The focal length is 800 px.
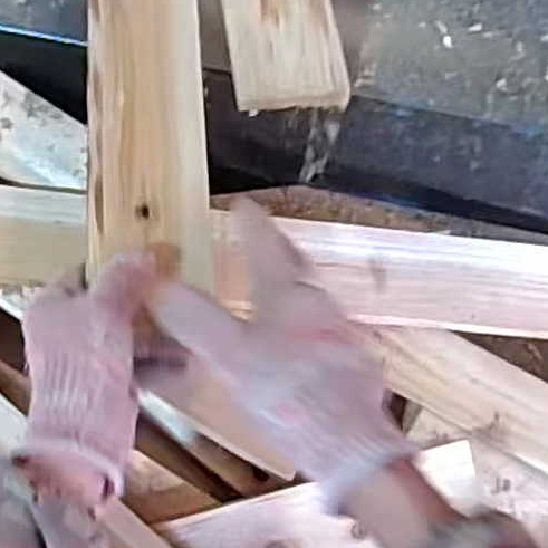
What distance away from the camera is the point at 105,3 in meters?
0.59

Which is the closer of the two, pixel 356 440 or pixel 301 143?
pixel 356 440

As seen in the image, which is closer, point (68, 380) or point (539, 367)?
point (68, 380)

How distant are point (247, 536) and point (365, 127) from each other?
309 mm

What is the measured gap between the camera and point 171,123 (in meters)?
0.54

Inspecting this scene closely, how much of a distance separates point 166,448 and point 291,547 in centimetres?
11.4

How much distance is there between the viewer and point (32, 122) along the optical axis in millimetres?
608

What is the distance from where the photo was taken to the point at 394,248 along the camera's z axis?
0.62m

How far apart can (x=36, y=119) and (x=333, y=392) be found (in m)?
0.35

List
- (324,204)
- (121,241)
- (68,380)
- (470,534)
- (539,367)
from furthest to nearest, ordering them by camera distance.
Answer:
(539,367)
(324,204)
(121,241)
(68,380)
(470,534)

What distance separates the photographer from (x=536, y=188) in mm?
633

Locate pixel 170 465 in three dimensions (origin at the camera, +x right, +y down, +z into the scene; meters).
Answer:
(-0.075, 0.139, 0.561)

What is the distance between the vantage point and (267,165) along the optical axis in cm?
65.0

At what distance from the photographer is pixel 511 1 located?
63.4 cm

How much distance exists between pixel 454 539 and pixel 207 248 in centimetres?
23.2

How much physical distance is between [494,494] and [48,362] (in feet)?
1.26

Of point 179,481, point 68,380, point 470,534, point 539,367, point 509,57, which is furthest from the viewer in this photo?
point 539,367

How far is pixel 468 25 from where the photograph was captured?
624 mm

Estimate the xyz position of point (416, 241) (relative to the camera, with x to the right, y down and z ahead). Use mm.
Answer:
(106, -22, 628)

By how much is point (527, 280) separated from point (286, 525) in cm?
26.3

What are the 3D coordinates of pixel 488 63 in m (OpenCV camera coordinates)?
(0.148, -0.145, 0.607)

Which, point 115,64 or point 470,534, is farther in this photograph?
point 115,64

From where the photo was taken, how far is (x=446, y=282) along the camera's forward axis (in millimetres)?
616
